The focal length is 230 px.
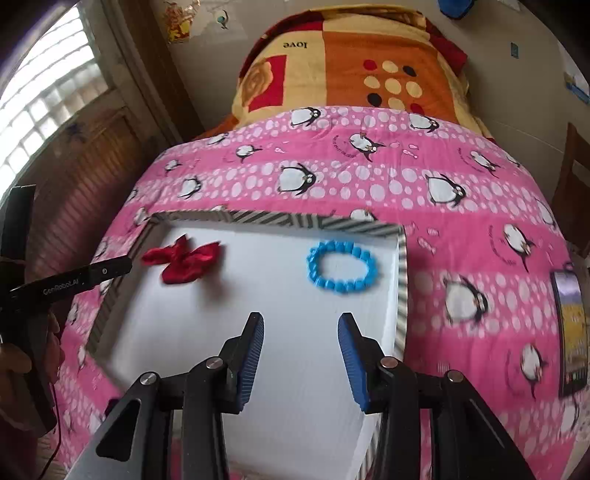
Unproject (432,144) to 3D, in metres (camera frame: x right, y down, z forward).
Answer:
(0.197, -0.170, 0.255)

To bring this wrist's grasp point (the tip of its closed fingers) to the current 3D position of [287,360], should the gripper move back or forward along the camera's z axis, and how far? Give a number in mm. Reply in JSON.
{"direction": "forward", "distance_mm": 50}

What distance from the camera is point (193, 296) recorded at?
23.2 cm

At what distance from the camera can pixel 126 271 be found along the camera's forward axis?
18.3cm

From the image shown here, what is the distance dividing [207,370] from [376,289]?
163 mm

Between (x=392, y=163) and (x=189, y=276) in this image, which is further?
(x=392, y=163)

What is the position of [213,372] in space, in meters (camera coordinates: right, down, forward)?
(-0.030, 0.039, 0.070)

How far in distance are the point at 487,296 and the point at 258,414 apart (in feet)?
0.779

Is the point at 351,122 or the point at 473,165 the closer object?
the point at 473,165

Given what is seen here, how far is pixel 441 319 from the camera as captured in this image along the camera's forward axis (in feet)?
0.549

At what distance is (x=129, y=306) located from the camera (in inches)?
9.58

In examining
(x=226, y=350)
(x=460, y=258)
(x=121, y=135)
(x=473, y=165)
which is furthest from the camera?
(x=121, y=135)

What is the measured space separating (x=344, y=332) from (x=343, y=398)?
0.087 meters

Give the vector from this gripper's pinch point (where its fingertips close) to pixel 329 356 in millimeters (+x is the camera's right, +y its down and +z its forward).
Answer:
(25, 40, 45)

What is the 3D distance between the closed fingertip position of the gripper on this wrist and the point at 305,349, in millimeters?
64

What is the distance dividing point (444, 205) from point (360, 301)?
156 mm

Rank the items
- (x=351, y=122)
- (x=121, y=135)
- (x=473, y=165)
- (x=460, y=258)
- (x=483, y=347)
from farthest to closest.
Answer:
(x=121, y=135), (x=351, y=122), (x=473, y=165), (x=460, y=258), (x=483, y=347)

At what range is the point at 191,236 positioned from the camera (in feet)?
0.926

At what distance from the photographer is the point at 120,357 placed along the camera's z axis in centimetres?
20.5

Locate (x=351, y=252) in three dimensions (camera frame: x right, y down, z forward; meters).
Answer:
(0.054, -0.010, 0.218)

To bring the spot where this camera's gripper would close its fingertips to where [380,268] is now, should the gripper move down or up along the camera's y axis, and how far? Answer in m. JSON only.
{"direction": "up", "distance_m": 0.030}

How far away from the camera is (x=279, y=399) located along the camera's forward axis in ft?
0.530

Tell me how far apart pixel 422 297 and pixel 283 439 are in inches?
6.75

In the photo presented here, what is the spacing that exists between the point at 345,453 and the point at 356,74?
21.23 inches

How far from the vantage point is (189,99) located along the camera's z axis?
0.574 meters

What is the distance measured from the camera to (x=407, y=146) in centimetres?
26.5

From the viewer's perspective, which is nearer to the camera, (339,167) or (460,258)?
(460,258)
